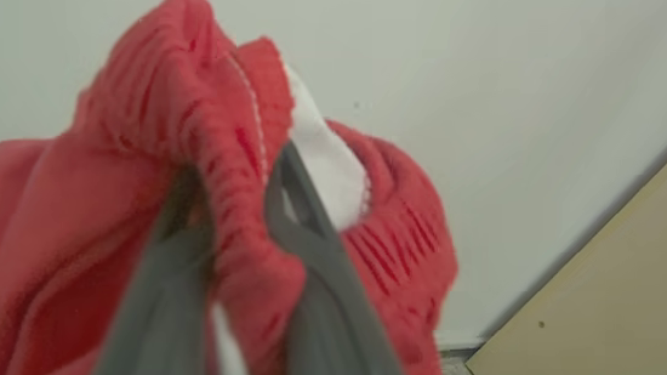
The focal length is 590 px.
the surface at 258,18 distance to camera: 0.558m
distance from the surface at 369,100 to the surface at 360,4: 0.133m
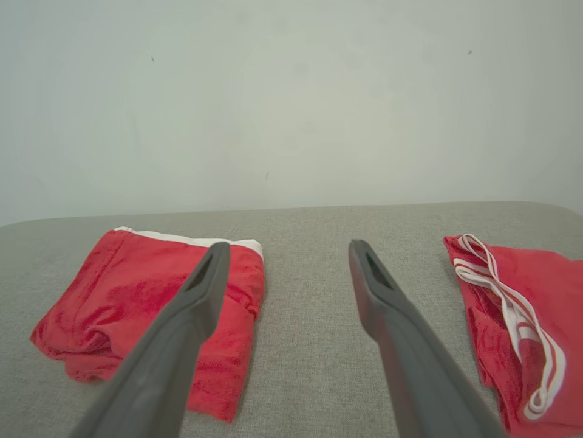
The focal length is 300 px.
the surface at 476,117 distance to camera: 0.543m
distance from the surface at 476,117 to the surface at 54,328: 0.666m
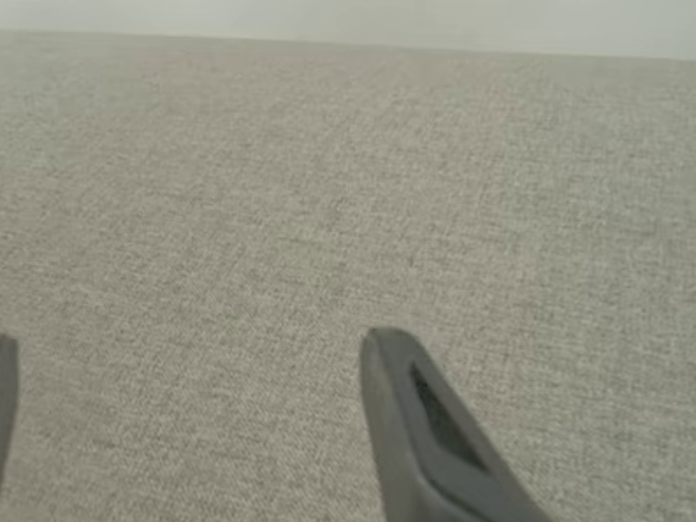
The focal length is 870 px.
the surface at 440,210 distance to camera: 0.242m
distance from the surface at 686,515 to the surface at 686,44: 0.422m
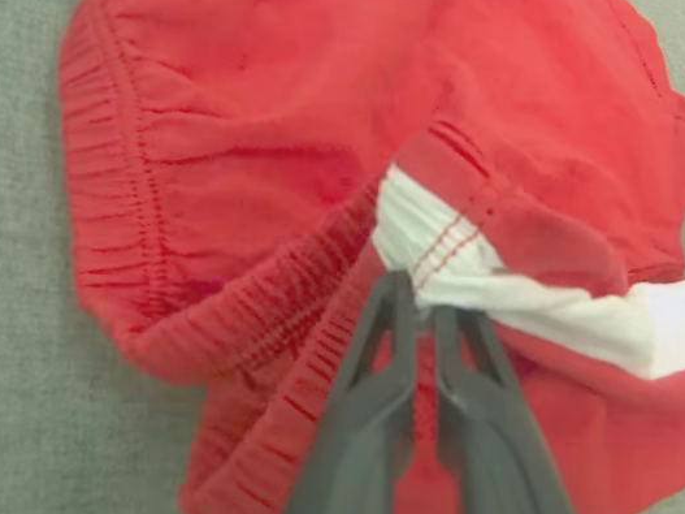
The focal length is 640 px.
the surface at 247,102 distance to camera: 0.164m
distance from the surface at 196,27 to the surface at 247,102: 0.023m
